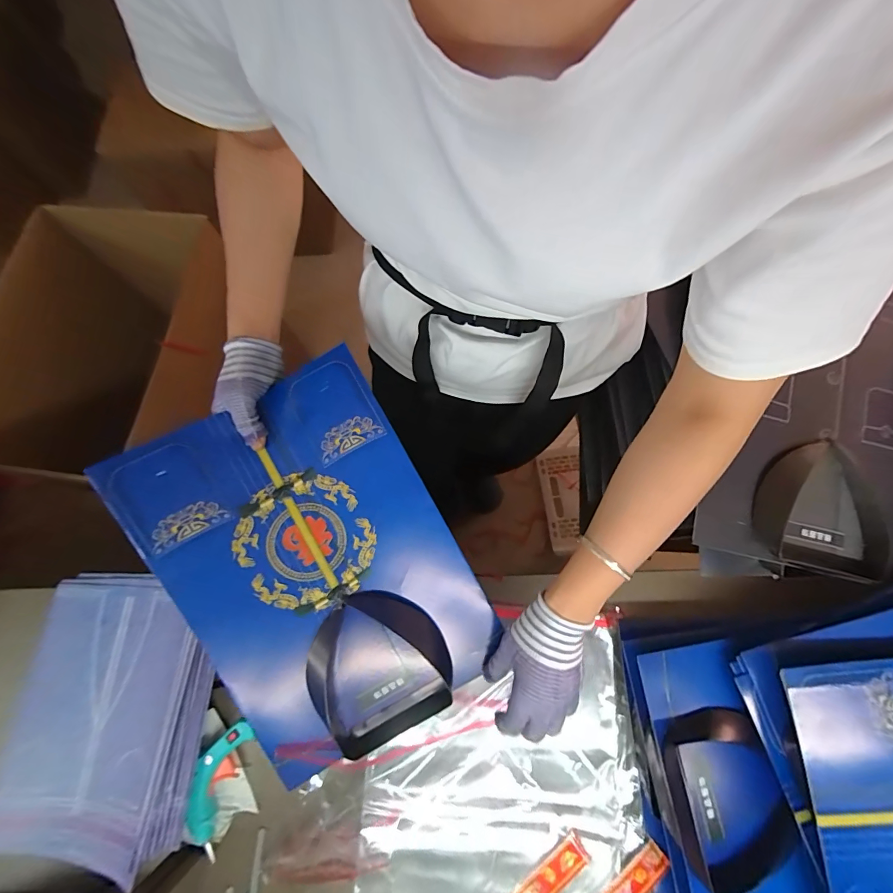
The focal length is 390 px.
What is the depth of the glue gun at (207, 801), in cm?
47.1
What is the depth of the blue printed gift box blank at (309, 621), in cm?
41.9
